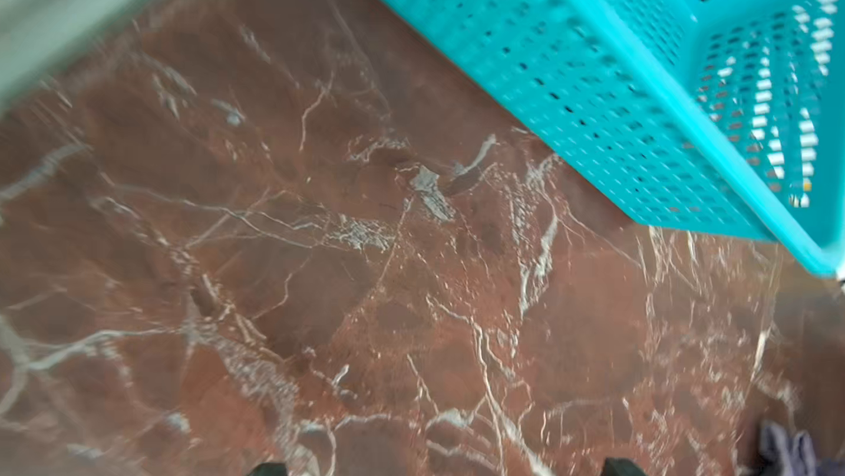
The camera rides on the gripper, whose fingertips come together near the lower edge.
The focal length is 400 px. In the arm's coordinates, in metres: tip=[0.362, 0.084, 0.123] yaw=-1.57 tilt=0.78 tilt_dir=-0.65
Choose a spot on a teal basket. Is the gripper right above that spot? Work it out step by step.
Teal basket: at (582, 23)
Spot straight below the gripper: (327, 391)
Offset right in the image: about 0.063 m
Offset up in the image: about 0.135 m
Image right, in the arm's axes = (cos(yaw), sin(yaw)) = (cos(-1.57), sin(-1.57)) = (0.001, -1.000)
Image up, in the arm's axes = (-sin(yaw), cos(yaw)) = (1.000, 0.001)
Move = offset right * image right + offset up * image up = 0.063 * (0.001, -1.000) + 0.135 * (1.000, 0.001) = (0.135, -0.063) m
Goal = tip + move = (0.362, 0.084) + (0.135, -0.063) = (0.497, 0.021) m
Length of the move = sqrt(0.135^2 + (-0.063)^2) = 0.149 m
Lined up (within 0.02 m)? 0.149 >= 0.02, so no
